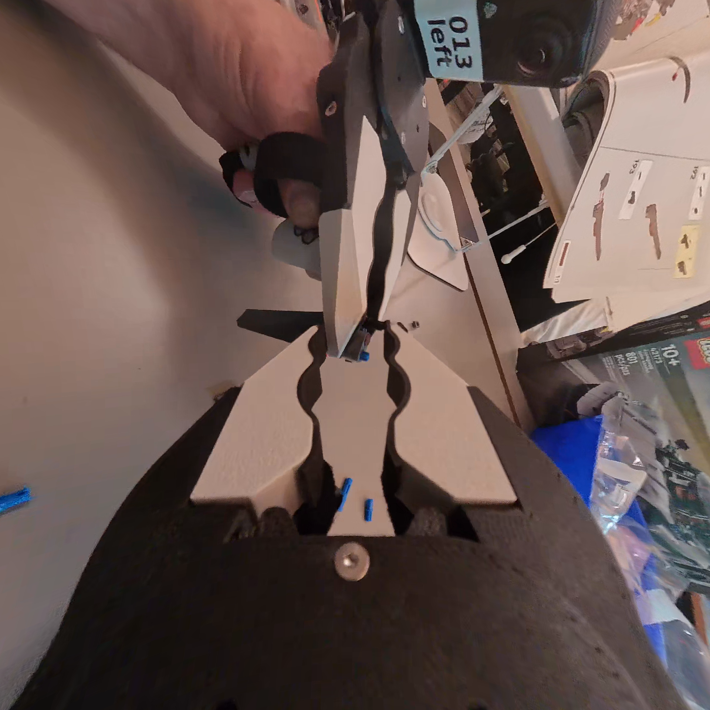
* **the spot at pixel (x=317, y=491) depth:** 20.7 centimeters.
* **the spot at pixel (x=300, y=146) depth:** 12.9 centimeters.
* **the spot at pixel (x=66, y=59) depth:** 17.5 centimeters.
